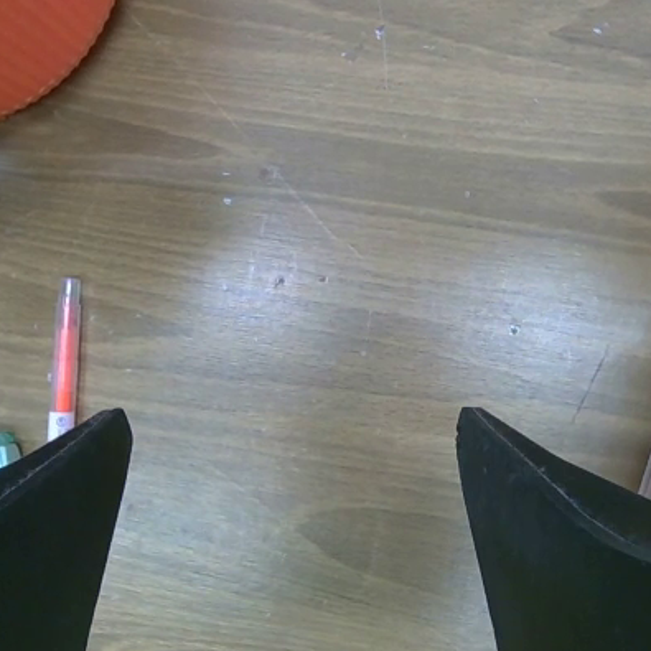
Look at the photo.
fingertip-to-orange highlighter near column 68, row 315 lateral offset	Left: 9.3 cm
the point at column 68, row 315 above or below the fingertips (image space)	Above
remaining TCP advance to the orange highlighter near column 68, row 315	9.5 cm
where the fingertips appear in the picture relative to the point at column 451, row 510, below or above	Above
